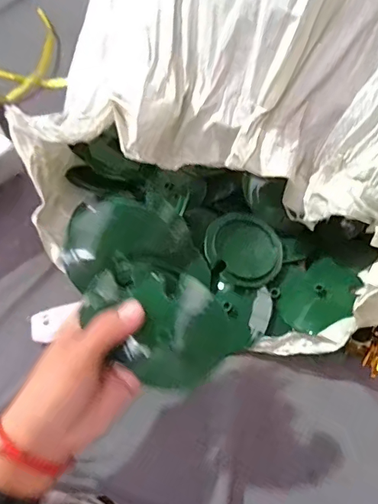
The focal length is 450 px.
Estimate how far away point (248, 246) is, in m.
0.430
